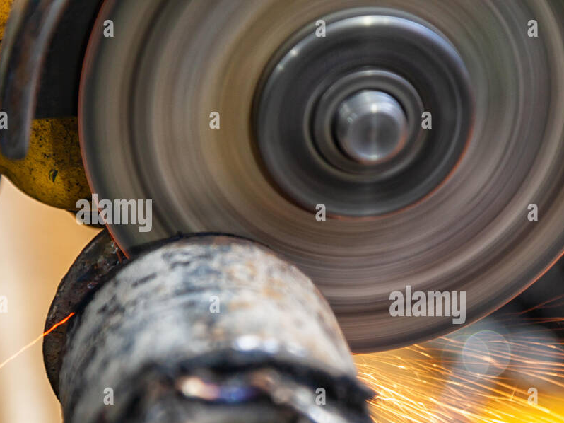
To pick up the metal hub of disc at pixel x=362, y=113, how wide is it across, in cm? Return JSON.
=> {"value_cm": 4.3}
If I'm looking through this camera, how far away is the disc center bolt at pixel x=371, y=127, in cm? Return JSON.
=> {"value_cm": 21.9}
I'm about to grab the disc center bolt at pixel x=371, y=127. How wide is it, in cm? Return JSON.
=> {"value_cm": 1.5}
What depth does the camera see the metal hub of disc at pixel x=362, y=113 at, in cm? Return JSON.
=> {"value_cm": 21.7}
